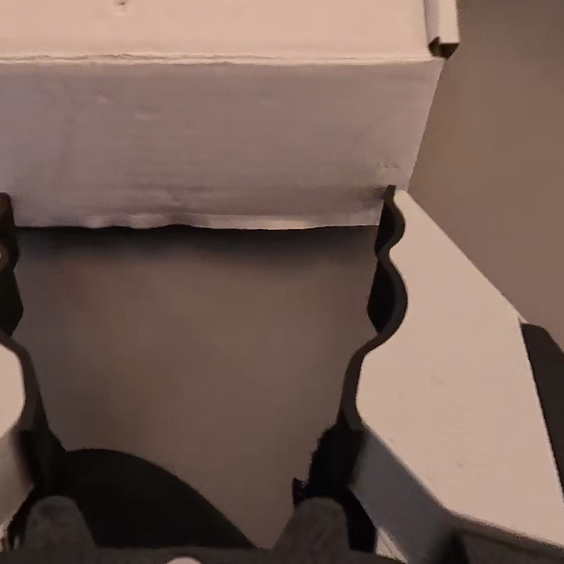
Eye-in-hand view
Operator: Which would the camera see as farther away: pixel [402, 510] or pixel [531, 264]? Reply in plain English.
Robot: Pixel [531, 264] is the more distant one.
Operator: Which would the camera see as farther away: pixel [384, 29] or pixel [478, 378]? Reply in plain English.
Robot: Pixel [384, 29] is the more distant one.
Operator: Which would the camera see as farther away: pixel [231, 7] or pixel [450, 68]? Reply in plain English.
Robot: Pixel [450, 68] is the more distant one.
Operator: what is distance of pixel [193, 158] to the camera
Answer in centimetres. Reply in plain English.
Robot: About 13.4 cm.
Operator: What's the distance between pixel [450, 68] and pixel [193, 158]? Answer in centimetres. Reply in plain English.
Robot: Looks like 10.7 cm.
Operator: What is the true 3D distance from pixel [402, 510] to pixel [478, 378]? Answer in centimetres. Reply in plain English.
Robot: Around 2.4 cm, point to point.
